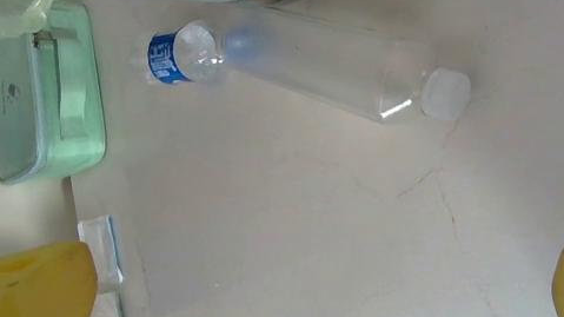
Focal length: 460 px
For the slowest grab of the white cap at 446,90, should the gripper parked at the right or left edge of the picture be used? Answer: Left
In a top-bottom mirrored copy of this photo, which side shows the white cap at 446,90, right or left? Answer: Right
